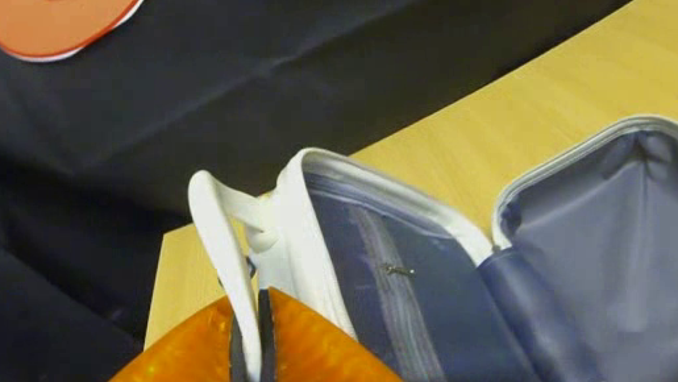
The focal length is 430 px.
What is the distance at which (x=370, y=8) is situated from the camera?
1.432 ft

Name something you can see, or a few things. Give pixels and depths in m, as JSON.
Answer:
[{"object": "light wood-grain bench", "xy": [602, 71], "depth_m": 0.481}]

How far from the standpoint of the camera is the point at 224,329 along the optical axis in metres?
0.117

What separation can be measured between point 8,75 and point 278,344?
1.668 ft

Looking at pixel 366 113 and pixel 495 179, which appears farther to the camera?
pixel 366 113

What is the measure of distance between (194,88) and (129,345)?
554 millimetres

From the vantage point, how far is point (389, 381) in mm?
96

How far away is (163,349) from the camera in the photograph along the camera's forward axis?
102mm

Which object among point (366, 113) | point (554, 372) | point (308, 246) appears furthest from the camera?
point (366, 113)

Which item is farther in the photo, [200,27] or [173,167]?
[173,167]

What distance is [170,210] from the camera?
0.559m

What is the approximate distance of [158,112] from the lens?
1.509 feet

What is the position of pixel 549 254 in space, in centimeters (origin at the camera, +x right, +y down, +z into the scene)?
(19.2, 7.2, 34.6)

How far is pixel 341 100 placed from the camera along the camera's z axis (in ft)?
1.660

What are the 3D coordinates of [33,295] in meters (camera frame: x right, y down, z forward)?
(-0.457, 0.213, 0.517)

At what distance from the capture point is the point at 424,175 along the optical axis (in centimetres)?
50.2

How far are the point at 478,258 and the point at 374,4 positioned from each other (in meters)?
0.325

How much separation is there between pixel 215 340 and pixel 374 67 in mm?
440
